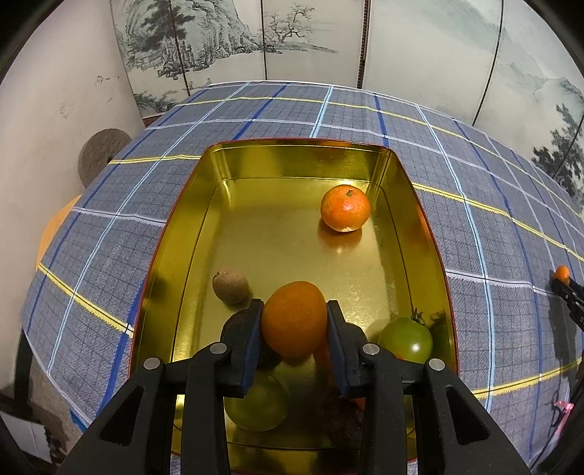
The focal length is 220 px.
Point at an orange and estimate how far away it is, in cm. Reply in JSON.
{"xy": [345, 208], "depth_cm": 16.7}
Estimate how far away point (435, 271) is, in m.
0.120
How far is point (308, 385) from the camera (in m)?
0.125
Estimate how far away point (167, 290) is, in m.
0.134
